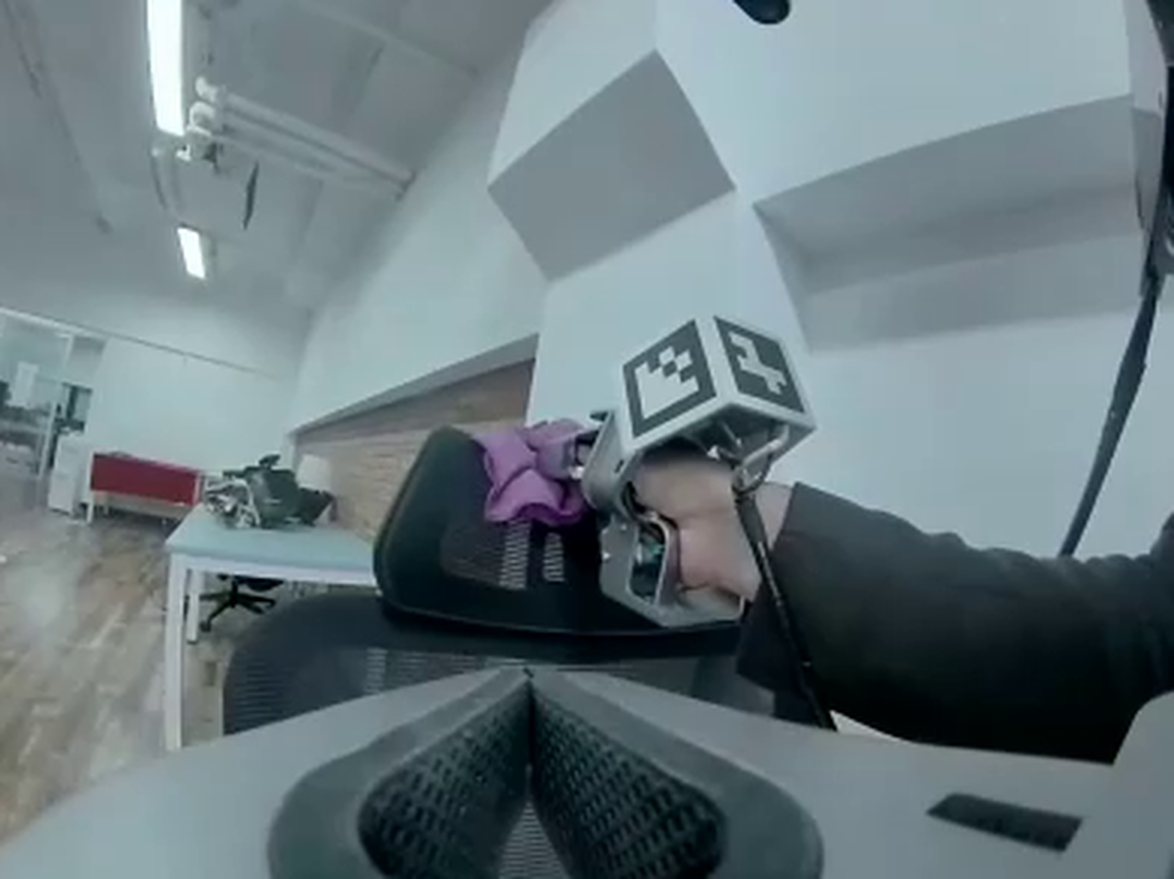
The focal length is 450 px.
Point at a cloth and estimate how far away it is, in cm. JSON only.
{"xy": [528, 459], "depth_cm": 35.8}
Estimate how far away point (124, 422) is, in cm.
383.1
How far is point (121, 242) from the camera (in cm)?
362.0
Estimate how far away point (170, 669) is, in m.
1.12
